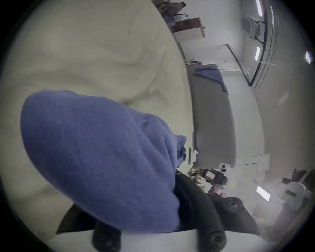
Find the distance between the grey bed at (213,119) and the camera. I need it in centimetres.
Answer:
95.4 cm
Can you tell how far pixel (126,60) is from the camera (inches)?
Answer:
7.0 in
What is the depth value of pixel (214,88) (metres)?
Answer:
1.015 m
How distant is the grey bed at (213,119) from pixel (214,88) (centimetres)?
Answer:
43.8 cm
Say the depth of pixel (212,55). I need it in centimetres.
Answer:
530.6 cm
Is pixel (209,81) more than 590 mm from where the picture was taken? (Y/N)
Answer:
Y
